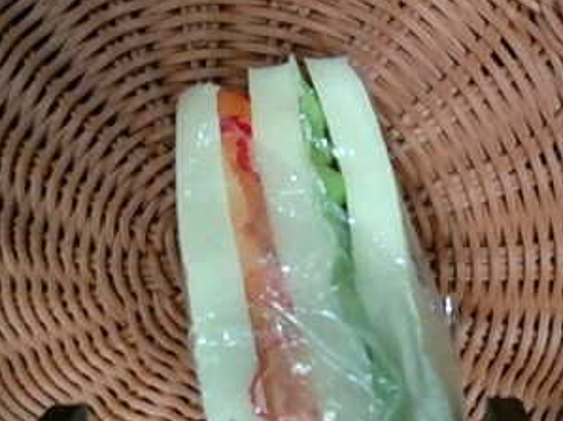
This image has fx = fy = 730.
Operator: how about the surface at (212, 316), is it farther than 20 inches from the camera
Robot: no
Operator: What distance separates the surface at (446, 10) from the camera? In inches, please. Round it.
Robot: Looks like 8 inches.
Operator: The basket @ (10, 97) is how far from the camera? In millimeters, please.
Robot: Depth: 223 millimeters.
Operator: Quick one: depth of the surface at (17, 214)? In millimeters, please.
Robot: It's about 231 millimeters away.
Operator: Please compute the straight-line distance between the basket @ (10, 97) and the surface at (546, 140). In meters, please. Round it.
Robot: Just about 0.15 meters.
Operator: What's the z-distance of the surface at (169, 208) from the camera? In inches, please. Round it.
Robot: The depth is 9 inches.
